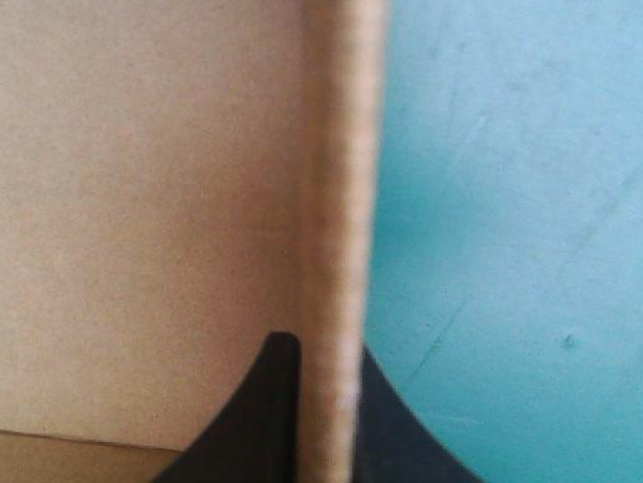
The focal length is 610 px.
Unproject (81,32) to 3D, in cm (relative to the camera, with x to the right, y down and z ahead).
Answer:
(-5.8, -5.0, 14.6)

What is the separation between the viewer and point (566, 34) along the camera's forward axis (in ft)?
0.487

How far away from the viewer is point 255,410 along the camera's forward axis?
0.293ft

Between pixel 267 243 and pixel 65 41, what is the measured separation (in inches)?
2.77

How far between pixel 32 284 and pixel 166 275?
0.124 ft

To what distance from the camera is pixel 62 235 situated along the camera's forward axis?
0.537ft

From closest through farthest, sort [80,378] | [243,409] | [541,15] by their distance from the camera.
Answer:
[243,409] < [541,15] < [80,378]

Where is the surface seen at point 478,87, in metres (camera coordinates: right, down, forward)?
(0.039, -0.039, 0.153)

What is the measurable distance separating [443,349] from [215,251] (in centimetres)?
7.0

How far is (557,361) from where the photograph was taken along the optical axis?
0.581ft

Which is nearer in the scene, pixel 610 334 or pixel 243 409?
pixel 243 409

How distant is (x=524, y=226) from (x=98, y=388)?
0.420 ft

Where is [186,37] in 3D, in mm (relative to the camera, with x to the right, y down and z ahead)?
(-32, -49, 145)

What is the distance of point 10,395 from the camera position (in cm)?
18.1

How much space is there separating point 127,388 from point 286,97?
96mm

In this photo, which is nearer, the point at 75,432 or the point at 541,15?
the point at 541,15

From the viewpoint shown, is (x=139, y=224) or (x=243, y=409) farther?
(x=139, y=224)

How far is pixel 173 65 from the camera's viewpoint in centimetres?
14.7

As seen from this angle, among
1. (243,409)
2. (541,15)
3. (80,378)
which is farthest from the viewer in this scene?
(80,378)

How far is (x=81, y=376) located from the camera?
178mm

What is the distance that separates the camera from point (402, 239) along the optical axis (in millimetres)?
167

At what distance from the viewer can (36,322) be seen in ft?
0.567

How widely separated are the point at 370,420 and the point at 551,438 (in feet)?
0.389
